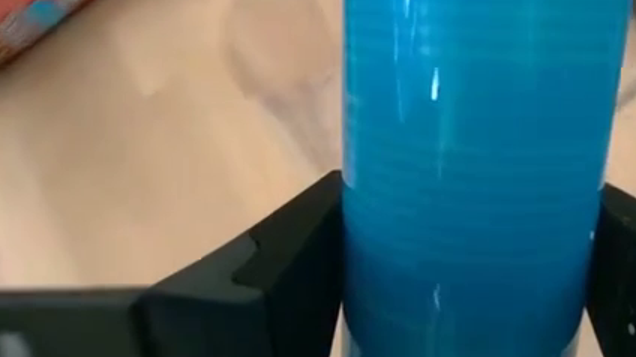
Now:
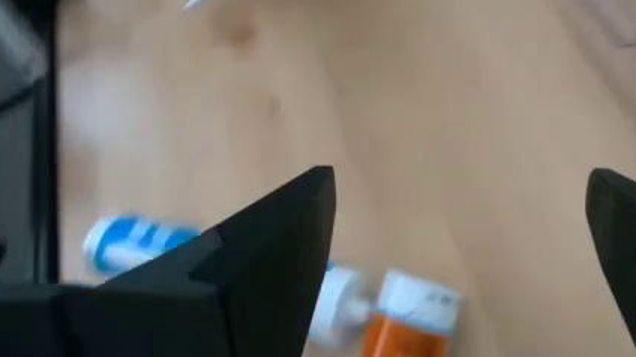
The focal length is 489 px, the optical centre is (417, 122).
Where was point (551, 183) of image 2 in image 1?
hidden
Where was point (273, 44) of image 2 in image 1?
out of view
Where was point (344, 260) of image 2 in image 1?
out of view
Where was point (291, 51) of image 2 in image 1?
[4, 177]
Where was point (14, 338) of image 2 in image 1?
on the gripper
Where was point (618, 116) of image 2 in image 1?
hidden
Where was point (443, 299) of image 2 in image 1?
out of view
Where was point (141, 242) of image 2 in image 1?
out of view
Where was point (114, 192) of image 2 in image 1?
out of view
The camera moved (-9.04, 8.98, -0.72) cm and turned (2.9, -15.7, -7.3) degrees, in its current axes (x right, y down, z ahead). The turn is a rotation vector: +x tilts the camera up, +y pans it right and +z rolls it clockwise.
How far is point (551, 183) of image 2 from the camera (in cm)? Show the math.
Match in image 1: hidden, so can't triangulate
Depth: about 31.5 cm
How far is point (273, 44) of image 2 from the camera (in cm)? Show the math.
Match in image 1: out of view, so can't triangulate
Depth: about 43.9 cm
